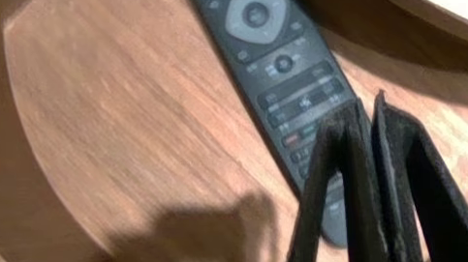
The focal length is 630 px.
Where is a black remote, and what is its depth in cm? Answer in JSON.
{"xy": [293, 84], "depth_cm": 32.3}
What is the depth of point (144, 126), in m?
0.33
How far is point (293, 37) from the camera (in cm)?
32.7
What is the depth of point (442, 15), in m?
0.24
